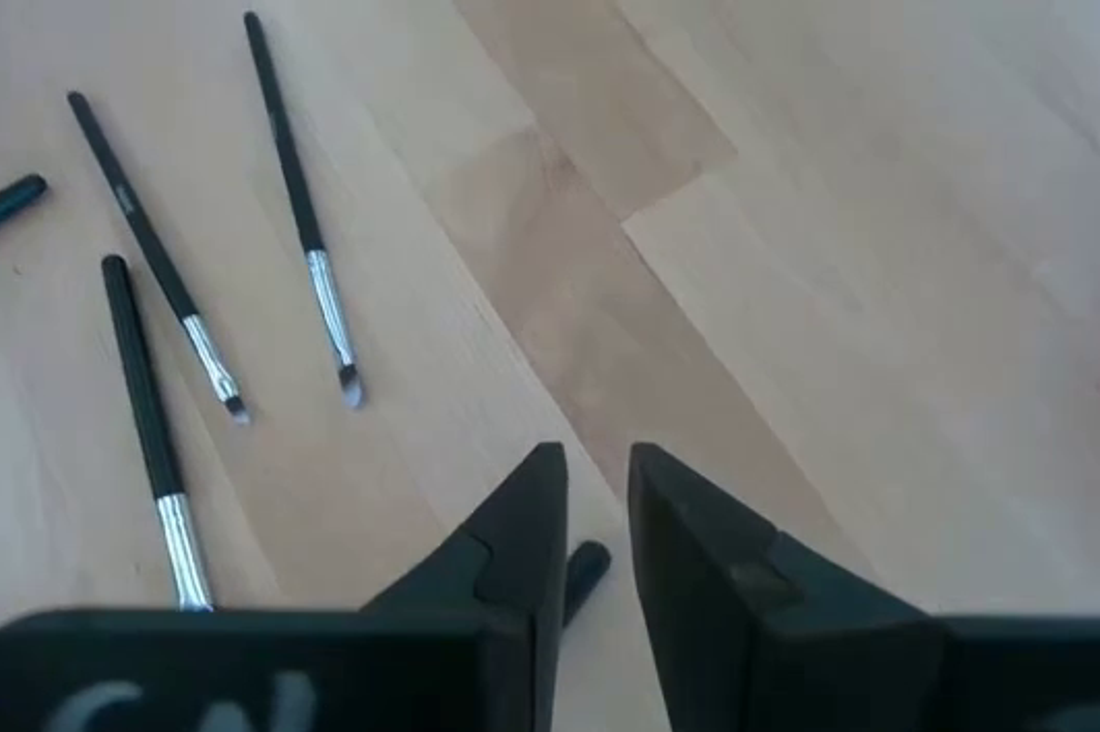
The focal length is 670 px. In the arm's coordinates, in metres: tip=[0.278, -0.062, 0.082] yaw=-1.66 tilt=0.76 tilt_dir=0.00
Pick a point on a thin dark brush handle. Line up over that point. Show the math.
Thin dark brush handle: at (123, 193)
Spot straight below the gripper: (606, 551)
Error right in the image ≈ -0.157 m
Error up in the image ≈ 0.117 m
Image right, in the arm's axes = (cos(yaw), sin(yaw)) = (cos(-1.66), sin(-1.66)) = (-0.089, -0.996)
Image up, in the arm's axes = (-sin(yaw), cos(yaw)) = (0.996, -0.089)
Move = error right × image right + error up × image up = -0.157 × (-0.089, -0.996) + 0.117 × (0.996, -0.089) = (0.131, 0.146) m
Target = tip + move = (0.278, -0.062) + (0.131, 0.146) = (0.409, 0.084) m
Distance to move = √(0.131² + 0.146²) = 0.196 m
Lined up already (within 0.02 m)? 0.196 ≥ 0.02, so no
